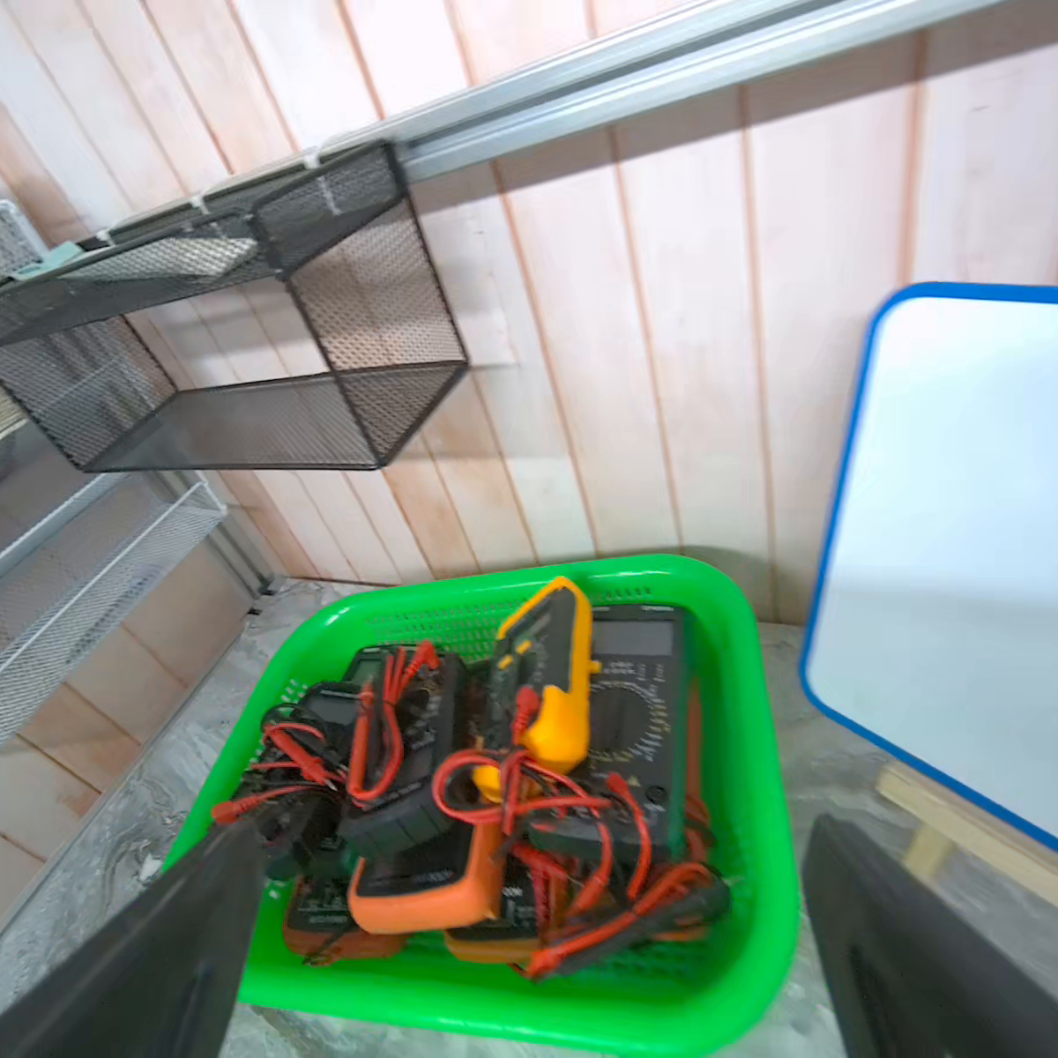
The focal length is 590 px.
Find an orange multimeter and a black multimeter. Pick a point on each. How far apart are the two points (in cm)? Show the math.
Orange multimeter: pixel (433, 887), depth: about 30.6 cm
Black multimeter: pixel (638, 685), depth: about 36.7 cm
Gap in the image plane: about 14.2 cm
Depth gap = 36.7 - 30.6 = 6.1 cm
Total distance = sqrt(gap in the image plane^2 + depth gap^2) = sqrt(14.2^2 + 6.1^2) = 15.5 cm
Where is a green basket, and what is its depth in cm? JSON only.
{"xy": [674, 997], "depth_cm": 26.0}
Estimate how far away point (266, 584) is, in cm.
76.7
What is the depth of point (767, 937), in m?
0.256
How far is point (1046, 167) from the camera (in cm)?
27.4
